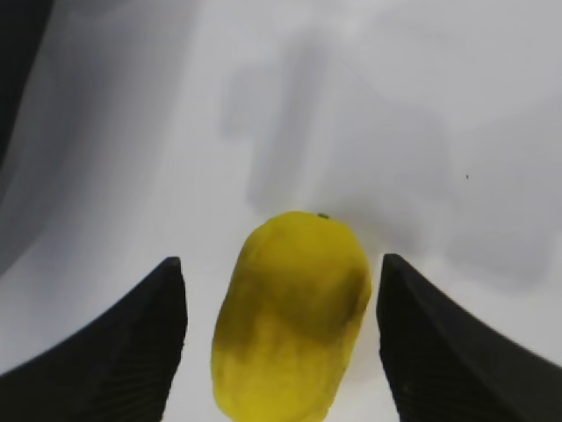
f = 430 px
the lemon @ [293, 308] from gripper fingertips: 0.8 centimetres
